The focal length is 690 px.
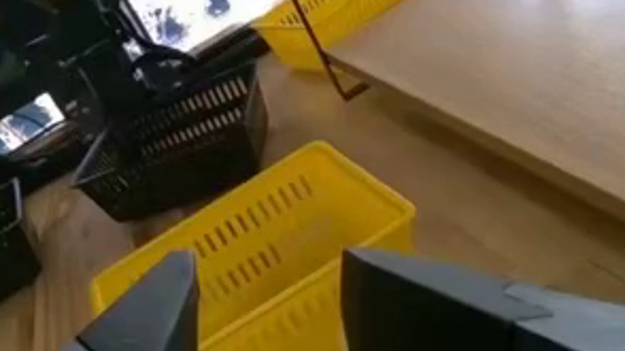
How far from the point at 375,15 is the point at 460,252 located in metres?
0.36

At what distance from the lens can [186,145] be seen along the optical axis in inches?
20.41

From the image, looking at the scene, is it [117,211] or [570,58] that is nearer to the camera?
[570,58]

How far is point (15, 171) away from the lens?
2.325ft

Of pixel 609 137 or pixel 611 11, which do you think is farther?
pixel 611 11

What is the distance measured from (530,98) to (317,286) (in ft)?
0.53

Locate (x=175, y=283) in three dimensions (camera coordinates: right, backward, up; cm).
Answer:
(-1.8, -8.7, -1.4)

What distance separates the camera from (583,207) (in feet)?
1.18

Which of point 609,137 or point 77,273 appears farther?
point 77,273

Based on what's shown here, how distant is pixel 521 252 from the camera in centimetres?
35.1

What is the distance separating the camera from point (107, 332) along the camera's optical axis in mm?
72

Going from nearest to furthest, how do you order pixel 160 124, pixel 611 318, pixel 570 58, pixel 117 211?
pixel 611 318 < pixel 570 58 < pixel 117 211 < pixel 160 124

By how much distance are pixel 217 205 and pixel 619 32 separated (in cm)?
24.0

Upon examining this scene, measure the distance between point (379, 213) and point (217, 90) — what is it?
1.043ft

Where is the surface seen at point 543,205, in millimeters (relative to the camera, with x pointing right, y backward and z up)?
(115, -374, -15)

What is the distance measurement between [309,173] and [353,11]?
0.991 ft

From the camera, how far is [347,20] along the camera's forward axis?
658 millimetres

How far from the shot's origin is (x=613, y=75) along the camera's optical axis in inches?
14.42

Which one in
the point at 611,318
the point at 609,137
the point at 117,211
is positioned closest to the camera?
the point at 611,318

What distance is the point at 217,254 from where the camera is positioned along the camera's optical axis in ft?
1.31

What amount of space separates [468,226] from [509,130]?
5.5cm

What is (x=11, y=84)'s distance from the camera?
3.336ft

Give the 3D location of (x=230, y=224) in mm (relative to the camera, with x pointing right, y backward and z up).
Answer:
(-49, -398, -28)
